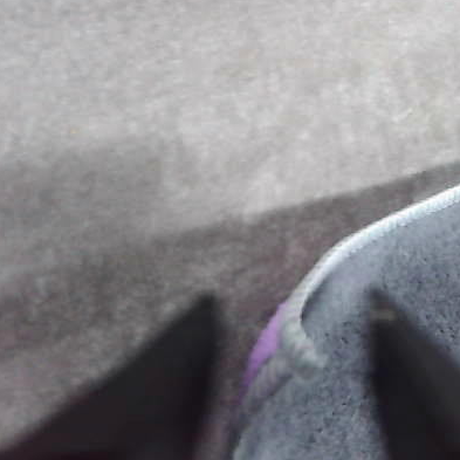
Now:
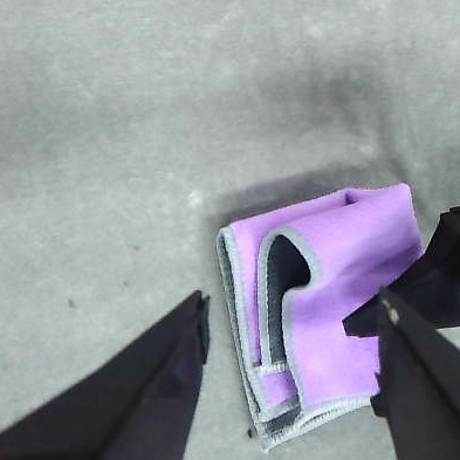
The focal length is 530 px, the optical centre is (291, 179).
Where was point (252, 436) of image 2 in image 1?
out of view
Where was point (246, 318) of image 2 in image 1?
out of view
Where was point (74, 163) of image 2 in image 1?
out of view
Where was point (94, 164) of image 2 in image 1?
out of view
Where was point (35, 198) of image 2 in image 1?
out of view
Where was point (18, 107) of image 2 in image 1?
out of view
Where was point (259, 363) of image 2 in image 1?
out of view
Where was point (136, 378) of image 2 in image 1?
on the gripper
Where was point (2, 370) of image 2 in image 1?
out of view
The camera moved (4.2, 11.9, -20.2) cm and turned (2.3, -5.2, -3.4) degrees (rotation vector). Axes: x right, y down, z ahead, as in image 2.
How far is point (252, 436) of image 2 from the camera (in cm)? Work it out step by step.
Match in image 1: out of view, so can't triangulate
Depth by eye ~ 30.7 cm
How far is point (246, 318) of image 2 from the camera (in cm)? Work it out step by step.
Match in image 1: out of view, so can't triangulate
Depth by eye ~ 29.9 cm
